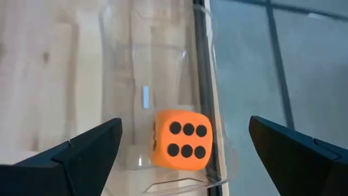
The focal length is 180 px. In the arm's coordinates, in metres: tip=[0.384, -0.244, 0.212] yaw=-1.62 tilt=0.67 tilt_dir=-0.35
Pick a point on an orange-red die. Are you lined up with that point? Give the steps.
Orange-red die: at (180, 144)
Going straight down, the gripper lands at: (157, 138)
Error right in the picture: about 0.030 m
Error up in the picture: about -0.008 m
Picture right, in the arm's axes = (cos(yaw), sin(yaw)) = (cos(-1.62), sin(-1.62)) = (-0.049, -0.999)
Picture up, in the arm's axes = (-sin(yaw), cos(yaw)) = (0.999, -0.049)
Move = error right * picture right + error up * picture up = 0.030 * (-0.049, -0.999) + (-0.008) * (0.999, -0.049) = (-0.009, -0.030) m
Target = tip + move = (0.384, -0.244) + (-0.009, -0.030) = (0.375, -0.274) m
Length of the move = sqrt((-0.009)^2 + (-0.030)^2) = 0.031 m
Lined up (within 0.02 m)? 0.031 >= 0.02, so no
